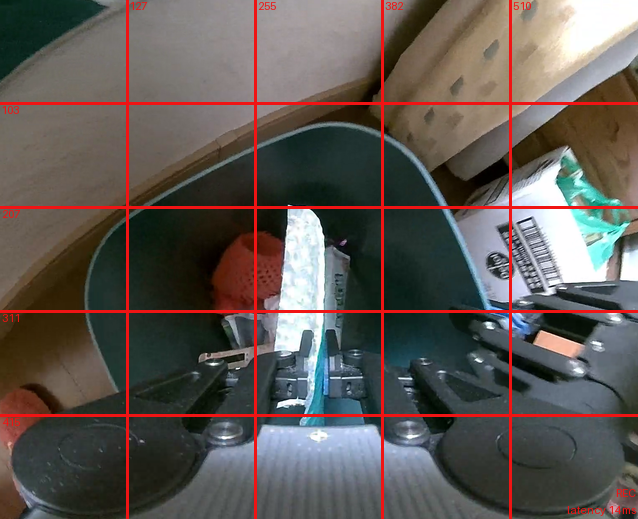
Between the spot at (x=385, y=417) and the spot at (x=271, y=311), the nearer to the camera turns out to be the spot at (x=385, y=417).
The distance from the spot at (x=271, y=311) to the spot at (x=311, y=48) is 27.8 cm.
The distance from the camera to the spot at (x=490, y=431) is 5.1 cm.
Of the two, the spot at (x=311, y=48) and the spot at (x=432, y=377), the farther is the spot at (x=311, y=48).
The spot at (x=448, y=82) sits 29.9 cm from the camera.
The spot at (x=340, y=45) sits 28.5 cm from the camera.
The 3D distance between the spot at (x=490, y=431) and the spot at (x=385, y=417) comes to 2.4 cm.
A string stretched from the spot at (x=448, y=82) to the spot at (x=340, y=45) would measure 13.1 cm.
